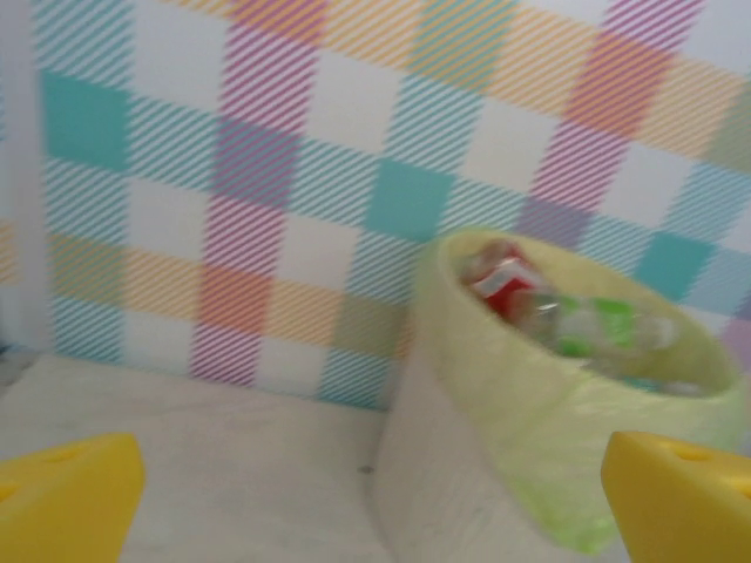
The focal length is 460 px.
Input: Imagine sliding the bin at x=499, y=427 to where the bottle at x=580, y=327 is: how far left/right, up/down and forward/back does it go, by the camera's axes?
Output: Right: 9 cm, then up: 7 cm, then forward: 7 cm
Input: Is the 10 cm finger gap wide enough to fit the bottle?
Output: Yes
